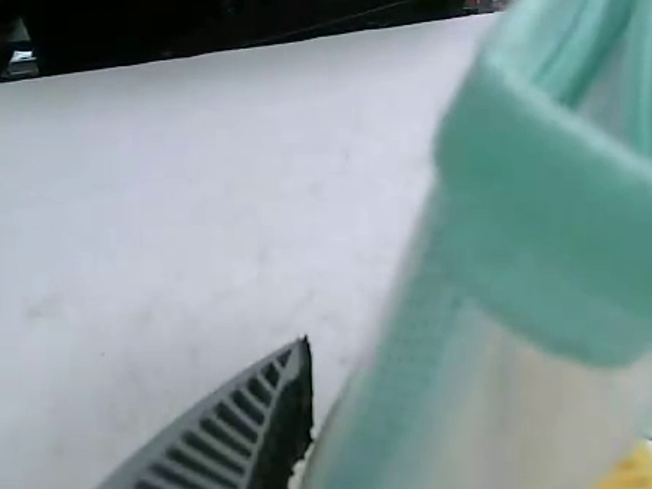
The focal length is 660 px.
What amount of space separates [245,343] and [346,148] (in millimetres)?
153

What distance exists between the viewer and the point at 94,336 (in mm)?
321

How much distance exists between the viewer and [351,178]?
0.388 meters

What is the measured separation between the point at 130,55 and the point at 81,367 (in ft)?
1.570

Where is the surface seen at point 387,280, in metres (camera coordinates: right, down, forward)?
(0.031, 0.018, 0.332)

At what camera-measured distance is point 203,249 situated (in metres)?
0.357

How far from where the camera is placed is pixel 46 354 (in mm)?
316

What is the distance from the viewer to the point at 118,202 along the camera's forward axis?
1.272 ft

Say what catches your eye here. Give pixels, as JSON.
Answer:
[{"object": "mint pouch", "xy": [589, 240]}]

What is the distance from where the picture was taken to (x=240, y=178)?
0.395 metres

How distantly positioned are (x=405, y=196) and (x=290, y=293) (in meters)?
0.092

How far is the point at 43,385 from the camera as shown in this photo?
305 millimetres

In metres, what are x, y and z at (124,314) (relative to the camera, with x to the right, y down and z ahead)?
(-0.098, 0.034, 0.330)

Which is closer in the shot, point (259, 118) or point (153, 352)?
point (153, 352)

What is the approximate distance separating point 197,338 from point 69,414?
0.203ft

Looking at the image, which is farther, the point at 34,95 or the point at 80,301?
the point at 34,95

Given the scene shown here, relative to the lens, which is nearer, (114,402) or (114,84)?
(114,402)

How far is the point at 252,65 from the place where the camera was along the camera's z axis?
19.00 inches
